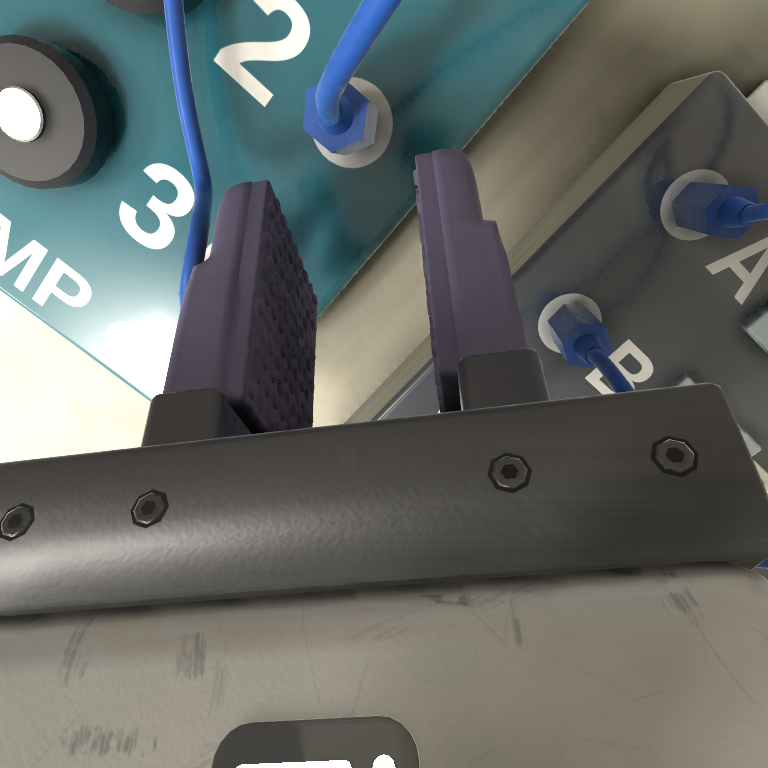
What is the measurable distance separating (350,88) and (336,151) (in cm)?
1.3

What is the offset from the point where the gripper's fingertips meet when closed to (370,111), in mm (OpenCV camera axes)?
(3, -27, -3)

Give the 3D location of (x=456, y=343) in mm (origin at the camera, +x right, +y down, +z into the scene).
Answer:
(11, -6, 83)

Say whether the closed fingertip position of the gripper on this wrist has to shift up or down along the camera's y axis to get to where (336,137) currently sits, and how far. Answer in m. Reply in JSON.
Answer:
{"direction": "up", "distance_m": 0.019}

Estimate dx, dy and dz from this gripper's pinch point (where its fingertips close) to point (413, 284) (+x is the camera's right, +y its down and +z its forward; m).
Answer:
(0.017, -0.006, 0.093)

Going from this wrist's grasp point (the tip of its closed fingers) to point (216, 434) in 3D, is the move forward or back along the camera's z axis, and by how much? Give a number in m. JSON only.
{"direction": "back", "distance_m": 0.046}

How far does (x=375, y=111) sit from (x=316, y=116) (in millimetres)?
26

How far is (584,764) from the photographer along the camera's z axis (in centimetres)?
4.8

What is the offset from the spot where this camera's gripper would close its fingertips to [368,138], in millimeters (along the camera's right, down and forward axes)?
(2, -23, 1)

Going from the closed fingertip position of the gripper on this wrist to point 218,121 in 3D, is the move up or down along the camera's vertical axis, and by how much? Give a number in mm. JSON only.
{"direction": "up", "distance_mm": 33}

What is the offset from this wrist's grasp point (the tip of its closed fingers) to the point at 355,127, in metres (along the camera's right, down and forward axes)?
(-0.001, -0.021, -0.008)

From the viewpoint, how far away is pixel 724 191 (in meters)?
0.148

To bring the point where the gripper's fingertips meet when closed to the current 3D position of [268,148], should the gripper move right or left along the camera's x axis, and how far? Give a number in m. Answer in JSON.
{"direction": "left", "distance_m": 0.024}

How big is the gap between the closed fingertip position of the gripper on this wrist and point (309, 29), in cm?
5.3

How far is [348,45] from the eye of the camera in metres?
0.076

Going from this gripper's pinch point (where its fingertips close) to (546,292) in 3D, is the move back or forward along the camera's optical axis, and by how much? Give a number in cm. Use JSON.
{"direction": "forward", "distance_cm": 5.6}

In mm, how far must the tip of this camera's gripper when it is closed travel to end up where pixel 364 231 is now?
25

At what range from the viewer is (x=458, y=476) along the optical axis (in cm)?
6.4

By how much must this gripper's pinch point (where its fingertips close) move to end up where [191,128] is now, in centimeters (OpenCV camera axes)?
(-3.9, -2.6, 0.3)
